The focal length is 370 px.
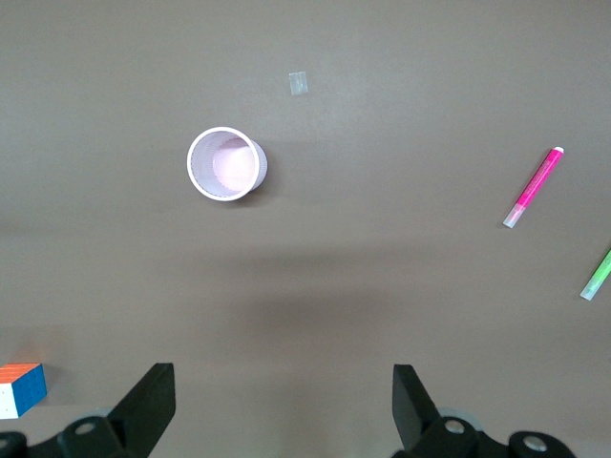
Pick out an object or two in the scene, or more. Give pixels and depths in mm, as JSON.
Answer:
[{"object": "coloured cube", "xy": [21, 389], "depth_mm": 579}]

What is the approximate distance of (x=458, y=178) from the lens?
0.54 meters

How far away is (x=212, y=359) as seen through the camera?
60.7cm

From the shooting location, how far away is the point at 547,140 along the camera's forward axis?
520mm

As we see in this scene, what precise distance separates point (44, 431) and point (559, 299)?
89.2 cm

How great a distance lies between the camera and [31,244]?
57.6cm

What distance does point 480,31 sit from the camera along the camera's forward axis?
49.4 centimetres

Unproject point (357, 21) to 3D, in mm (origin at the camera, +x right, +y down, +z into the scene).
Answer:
(66, -286, 496)

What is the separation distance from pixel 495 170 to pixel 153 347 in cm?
60.1

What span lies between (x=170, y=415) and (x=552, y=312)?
612 millimetres

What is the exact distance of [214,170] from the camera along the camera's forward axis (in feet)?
1.74

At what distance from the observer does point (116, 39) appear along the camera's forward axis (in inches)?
20.10

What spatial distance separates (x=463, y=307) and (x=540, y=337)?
0.14 m

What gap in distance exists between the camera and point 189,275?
0.58 m

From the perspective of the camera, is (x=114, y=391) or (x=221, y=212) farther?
(x=114, y=391)

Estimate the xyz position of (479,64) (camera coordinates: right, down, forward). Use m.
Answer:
(0.234, -0.231, 0.502)

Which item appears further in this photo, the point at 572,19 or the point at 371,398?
the point at 371,398

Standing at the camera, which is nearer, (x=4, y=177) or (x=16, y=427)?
(x=4, y=177)
